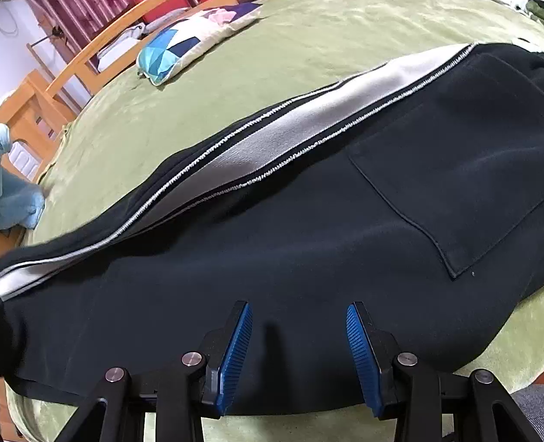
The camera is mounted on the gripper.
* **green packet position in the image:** Not in the image
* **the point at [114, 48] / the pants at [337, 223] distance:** 216.2 centimeters
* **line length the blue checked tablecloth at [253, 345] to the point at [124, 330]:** No blue checked tablecloth visible
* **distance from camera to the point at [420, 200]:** 15.4 centimeters
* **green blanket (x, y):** [337, 20]
